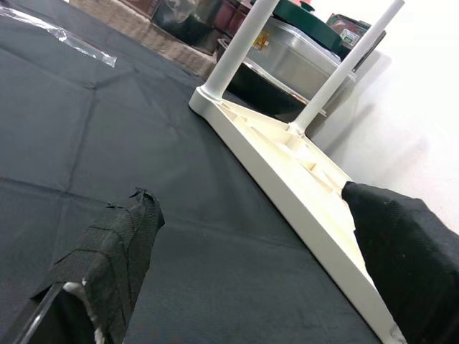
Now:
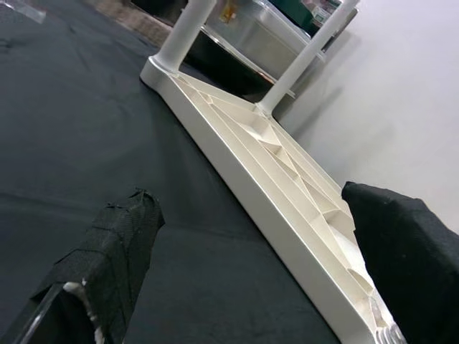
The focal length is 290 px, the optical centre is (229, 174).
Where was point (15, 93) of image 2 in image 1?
[104, 125]
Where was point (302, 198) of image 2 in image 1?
[338, 210]
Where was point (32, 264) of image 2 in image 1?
hidden
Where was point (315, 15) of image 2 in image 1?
[344, 37]
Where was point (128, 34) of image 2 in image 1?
[174, 66]
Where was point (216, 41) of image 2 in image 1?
[249, 66]
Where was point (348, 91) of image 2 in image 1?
[379, 108]
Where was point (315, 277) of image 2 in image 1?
[355, 282]
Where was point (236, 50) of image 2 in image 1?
[269, 74]
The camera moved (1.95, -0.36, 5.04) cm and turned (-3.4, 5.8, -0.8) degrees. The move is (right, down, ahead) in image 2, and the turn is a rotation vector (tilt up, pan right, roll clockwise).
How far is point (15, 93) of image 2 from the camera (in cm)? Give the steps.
Same point in image 1: (104, 125)
Lens distortion: small
Without the rotation = (104, 125) rotated by (3.4, -5.8, 0.8) degrees = (66, 102)
Parallax in x = 66 - 15 = 51 px
Pixels from centre = 66 - 229 = -163 px
Depth = (focal length * move right - pixels from centre * move ahead) / parallax = (290 * 1.95 - (-163) * 5.04) / 51 = (565.5 - (-821.52)) / 51 = 1387.02 / 51 = 27.2 cm
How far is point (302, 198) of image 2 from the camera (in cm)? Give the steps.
Same point in image 1: (338, 210)
Lens distortion: small
Without the rotation = (338, 210) rotated by (3.4, -5.8, 0.8) degrees = (305, 193)
Parallax in y = 193 - 198 = -5 px, too small to triangulate
Estimated depth ~ 45.9 cm
